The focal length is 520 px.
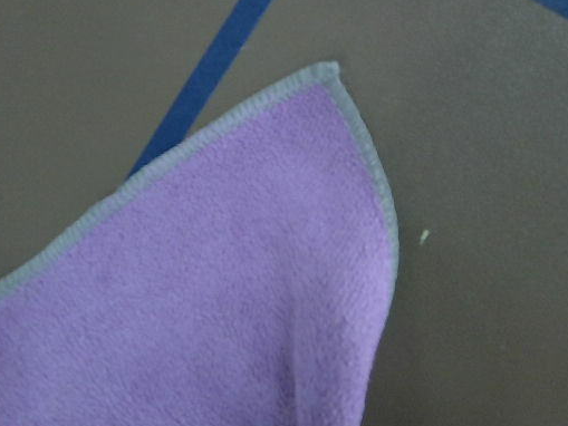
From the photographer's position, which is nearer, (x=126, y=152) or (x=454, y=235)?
(x=454, y=235)

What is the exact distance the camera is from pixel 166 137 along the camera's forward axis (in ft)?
0.59

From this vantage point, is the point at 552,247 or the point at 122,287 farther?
the point at 122,287

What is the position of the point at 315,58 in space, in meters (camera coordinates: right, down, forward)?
(0.010, -0.051, 0.171)

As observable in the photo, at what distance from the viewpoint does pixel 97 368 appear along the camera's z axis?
7.12 inches

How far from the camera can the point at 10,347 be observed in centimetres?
18.8

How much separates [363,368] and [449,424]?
1.48 inches

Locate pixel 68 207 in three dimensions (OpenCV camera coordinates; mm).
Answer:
(-79, -2, 188)

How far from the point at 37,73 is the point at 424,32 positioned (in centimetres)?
13.9

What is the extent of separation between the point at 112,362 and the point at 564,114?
16.8cm

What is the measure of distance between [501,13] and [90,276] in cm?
16.2

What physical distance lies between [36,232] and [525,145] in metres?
0.17

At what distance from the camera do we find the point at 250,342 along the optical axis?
0.556 feet

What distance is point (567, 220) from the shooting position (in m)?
0.16

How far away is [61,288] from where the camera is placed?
0.610 feet

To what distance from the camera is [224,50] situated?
177mm

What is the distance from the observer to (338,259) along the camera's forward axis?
16.0cm

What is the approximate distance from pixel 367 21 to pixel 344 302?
0.09m

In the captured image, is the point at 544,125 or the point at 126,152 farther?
the point at 126,152

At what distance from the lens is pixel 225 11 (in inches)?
6.97

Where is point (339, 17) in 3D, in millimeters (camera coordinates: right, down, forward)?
(18, -65, 170)
